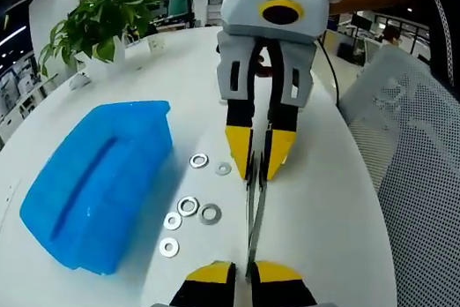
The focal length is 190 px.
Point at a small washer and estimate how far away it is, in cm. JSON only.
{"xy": [186, 213], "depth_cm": 14.8}
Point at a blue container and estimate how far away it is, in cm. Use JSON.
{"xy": [82, 204], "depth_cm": 14.3}
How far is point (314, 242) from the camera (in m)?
0.14
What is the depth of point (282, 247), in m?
0.13
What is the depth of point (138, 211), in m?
0.15
